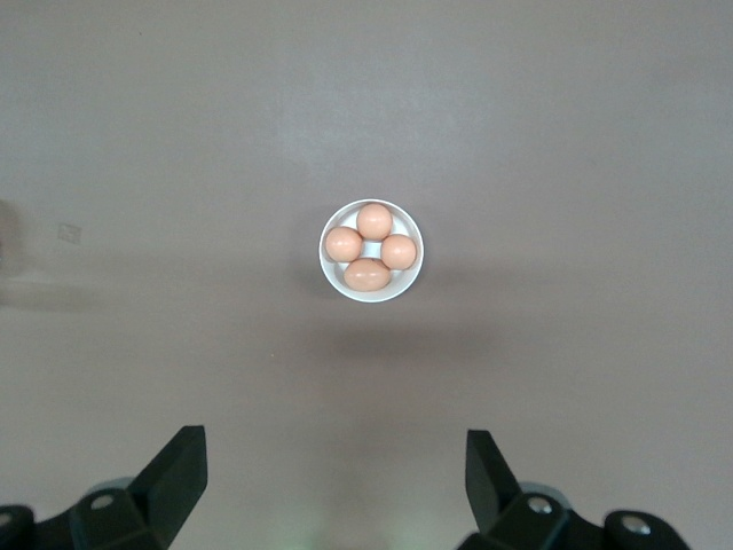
Determine the left-right offset of the egg at column 375, row 218 from the fingertips. Round it.

Right: 2cm.

which direction should the robot hand go, and how much, to face the white bowl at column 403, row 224 straight on
Round it.

Right: 5cm, up: 8cm.

Distance from the jaw tips to the white bowl along the approach axis? Round it.

Approximately 37cm.

Up or down in my own frame, to aim at the egg at column 375, row 218?

Up.

